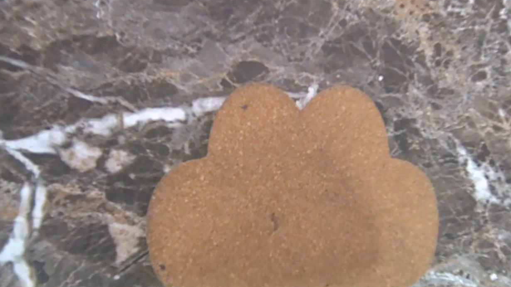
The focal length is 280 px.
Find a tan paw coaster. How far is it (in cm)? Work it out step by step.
Location: (293, 224)
Edge pixels: (150, 255), (437, 229)
Size in pixels = √((437 - 150)² + (255 - 229)²) = 288 px
Real size ≈ 11.7 cm
Depth = focal length × real size / size in pixels = 280 × 11.7 / 288 = 11.4 cm
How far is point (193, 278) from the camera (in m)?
0.108
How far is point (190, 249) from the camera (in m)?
0.108
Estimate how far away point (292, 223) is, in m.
0.113
